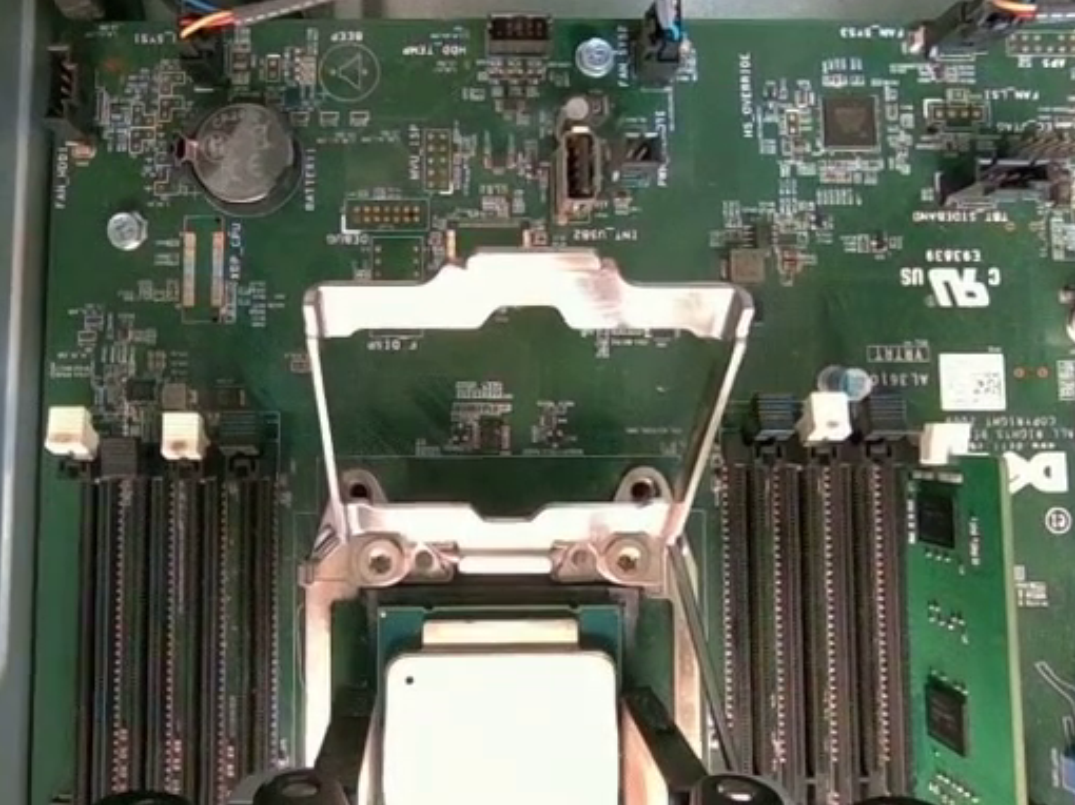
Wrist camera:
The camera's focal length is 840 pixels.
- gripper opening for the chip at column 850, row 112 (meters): 0.011
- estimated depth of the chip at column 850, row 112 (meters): 0.168
